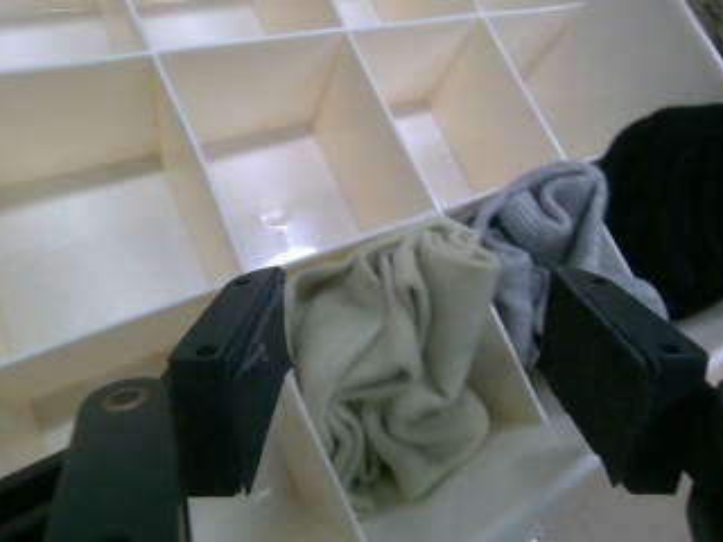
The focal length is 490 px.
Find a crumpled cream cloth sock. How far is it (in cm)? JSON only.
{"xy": [398, 364], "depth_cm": 11.2}
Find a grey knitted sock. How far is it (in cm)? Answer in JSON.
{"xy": [550, 226], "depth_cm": 13.5}
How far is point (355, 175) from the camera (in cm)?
17.0
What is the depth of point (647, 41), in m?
0.184
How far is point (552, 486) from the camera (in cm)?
9.3
